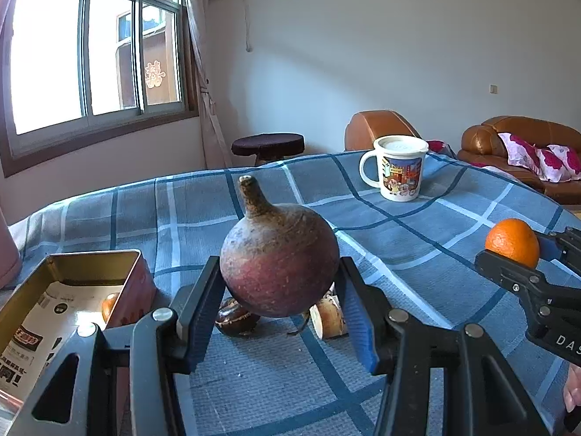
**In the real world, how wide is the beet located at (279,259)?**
Approximately 45mm.

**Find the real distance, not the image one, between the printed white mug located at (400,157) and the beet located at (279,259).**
Roughly 372mm in a straight line.

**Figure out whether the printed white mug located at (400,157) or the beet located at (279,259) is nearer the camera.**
It looks like the beet is nearer.

